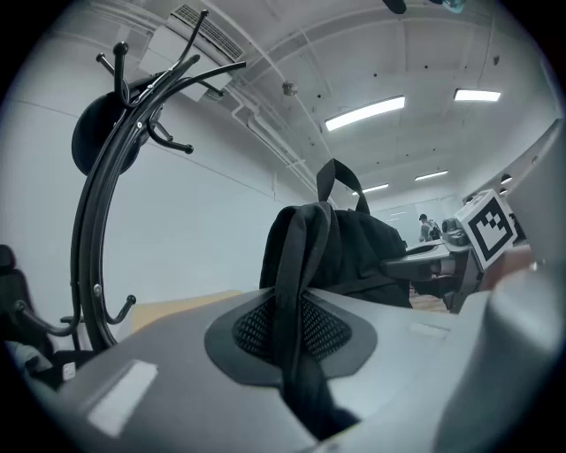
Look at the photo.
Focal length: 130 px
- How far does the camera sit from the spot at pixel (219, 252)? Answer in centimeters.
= 134
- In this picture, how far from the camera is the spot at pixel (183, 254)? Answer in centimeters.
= 102
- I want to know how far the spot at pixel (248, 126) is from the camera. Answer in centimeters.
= 147
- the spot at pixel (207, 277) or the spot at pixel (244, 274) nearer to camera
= spot at pixel (207, 277)
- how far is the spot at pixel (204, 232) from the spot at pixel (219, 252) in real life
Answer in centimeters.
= 27
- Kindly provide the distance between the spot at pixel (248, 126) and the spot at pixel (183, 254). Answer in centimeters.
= 164
